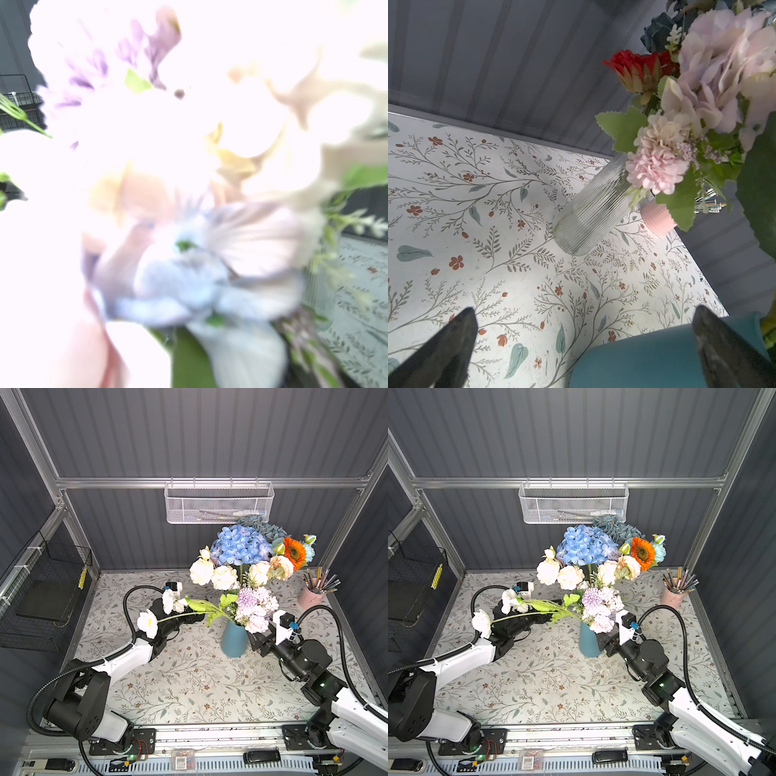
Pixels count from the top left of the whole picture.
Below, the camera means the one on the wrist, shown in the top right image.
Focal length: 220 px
Getting the TCP in line with the red bloom at pixel (639, 67) takes 55 mm to the right and 95 mm up.
The forward distance from the fingertips along the tool axis to the red bloom at pixel (639, 67) is 181 mm.
